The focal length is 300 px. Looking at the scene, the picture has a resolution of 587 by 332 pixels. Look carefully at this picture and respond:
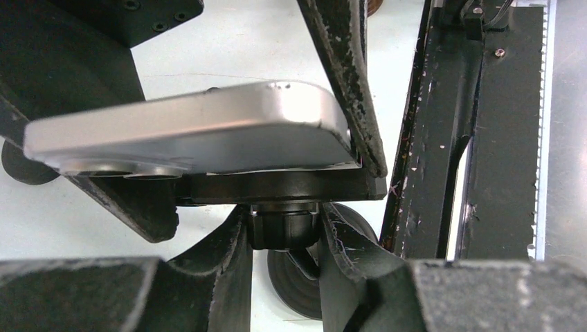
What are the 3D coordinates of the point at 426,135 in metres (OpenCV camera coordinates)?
(0.140, -0.033, 0.318)

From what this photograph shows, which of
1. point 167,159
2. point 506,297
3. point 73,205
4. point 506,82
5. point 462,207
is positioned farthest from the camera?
point 73,205

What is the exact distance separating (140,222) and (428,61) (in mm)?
352

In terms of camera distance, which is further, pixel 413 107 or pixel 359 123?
pixel 413 107

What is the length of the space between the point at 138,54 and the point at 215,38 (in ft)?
0.398

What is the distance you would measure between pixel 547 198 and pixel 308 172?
29.2cm

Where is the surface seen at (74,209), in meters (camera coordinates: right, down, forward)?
(-0.278, 0.053, 0.369)

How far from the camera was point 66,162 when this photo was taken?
0.066 m

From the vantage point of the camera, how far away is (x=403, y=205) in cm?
30.0

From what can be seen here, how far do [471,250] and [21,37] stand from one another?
0.326m

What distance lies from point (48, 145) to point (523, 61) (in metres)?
0.414

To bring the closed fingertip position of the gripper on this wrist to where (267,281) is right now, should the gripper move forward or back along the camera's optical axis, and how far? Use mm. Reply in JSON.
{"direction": "forward", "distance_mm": 147}

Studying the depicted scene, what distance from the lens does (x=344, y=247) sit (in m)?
0.083

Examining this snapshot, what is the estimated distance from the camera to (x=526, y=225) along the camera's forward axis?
0.893ft

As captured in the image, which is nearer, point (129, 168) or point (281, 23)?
point (129, 168)

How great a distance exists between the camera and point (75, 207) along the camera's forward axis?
0.370 meters

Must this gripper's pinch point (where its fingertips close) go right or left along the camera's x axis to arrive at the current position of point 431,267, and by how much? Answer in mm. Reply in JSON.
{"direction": "right", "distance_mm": 18}

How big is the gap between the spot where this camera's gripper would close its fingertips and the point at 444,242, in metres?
0.204

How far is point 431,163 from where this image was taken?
12.12 inches

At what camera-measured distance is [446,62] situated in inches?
13.42

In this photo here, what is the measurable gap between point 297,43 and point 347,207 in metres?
0.225

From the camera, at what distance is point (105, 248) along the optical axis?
345mm

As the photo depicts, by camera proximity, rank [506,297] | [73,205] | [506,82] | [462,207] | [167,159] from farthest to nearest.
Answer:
[73,205] → [506,82] → [462,207] → [167,159] → [506,297]

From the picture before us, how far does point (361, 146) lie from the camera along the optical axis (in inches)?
3.08

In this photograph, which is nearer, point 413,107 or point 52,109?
point 52,109

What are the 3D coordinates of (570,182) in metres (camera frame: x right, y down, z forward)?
(0.259, 0.015, 0.277)

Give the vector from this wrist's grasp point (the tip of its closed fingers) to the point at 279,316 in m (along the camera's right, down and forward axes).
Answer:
(-0.014, 0.129, 0.140)
